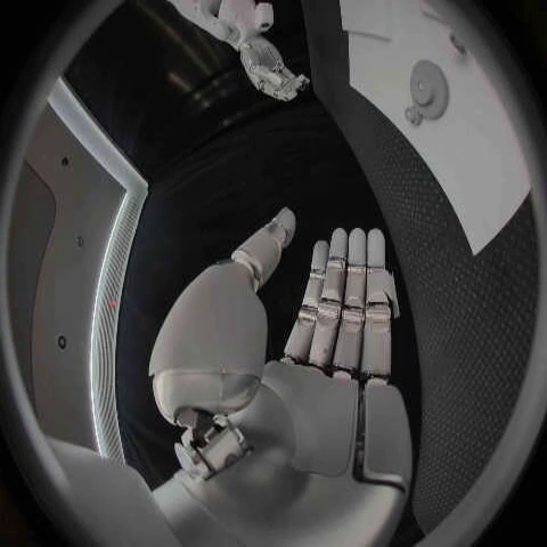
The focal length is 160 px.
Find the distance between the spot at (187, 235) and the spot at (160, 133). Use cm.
Around 84.4 cm, point to point.
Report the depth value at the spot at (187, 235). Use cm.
Estimated at 84.5 cm.
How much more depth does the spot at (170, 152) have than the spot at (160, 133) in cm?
The spot at (170, 152) sits 16.9 cm further back.
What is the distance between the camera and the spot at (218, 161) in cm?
Approximately 98.9 cm.
